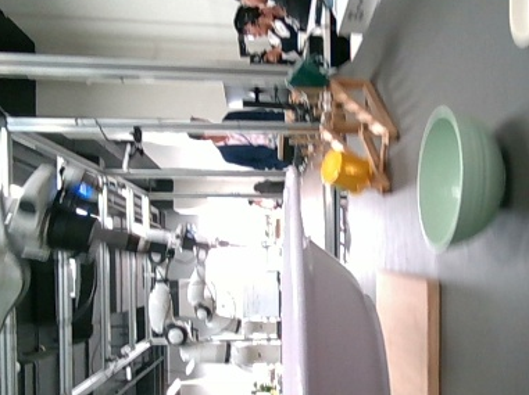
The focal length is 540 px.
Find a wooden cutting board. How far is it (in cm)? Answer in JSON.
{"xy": [406, 295], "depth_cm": 79.9}
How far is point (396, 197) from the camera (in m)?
0.90
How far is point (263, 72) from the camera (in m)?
1.39
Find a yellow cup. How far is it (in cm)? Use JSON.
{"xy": [347, 171], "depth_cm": 95.8}
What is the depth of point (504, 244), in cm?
49.9
